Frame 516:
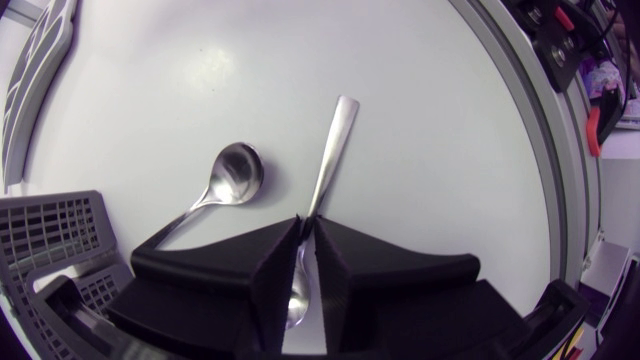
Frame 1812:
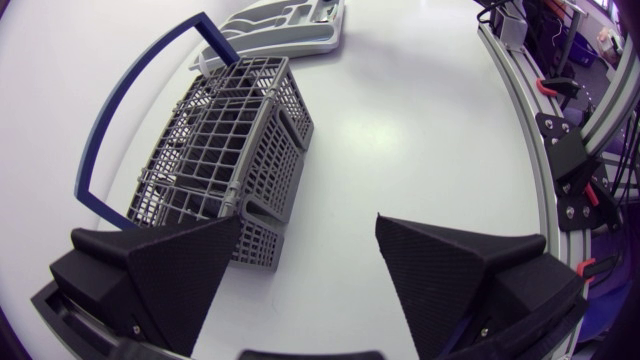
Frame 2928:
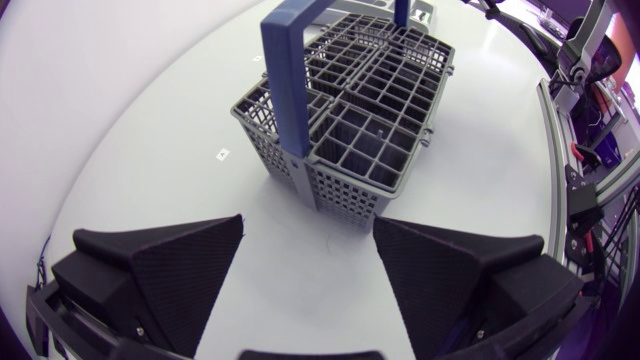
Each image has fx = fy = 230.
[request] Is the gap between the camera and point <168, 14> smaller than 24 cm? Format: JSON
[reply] {"estimate": false}
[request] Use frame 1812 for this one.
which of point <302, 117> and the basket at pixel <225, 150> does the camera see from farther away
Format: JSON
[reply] {"estimate": "point <302, 117>"}
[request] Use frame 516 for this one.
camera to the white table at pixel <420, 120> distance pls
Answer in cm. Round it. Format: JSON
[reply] {"estimate_cm": 11}
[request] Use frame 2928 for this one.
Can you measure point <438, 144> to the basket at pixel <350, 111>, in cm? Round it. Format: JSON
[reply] {"estimate_cm": 18}
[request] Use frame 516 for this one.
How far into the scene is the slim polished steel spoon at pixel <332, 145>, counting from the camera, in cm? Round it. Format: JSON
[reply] {"estimate_cm": 11}
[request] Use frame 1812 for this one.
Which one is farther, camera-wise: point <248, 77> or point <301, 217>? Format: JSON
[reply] {"estimate": "point <301, 217>"}
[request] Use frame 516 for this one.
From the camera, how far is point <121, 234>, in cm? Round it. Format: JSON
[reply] {"estimate_cm": 12}
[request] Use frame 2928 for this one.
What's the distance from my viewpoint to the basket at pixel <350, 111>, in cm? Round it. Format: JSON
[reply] {"estimate_cm": 17}
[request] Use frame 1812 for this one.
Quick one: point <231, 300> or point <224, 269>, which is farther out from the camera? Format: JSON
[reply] {"estimate": "point <231, 300>"}
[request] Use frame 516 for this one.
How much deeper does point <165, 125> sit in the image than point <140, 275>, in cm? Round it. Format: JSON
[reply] {"estimate_cm": 8}
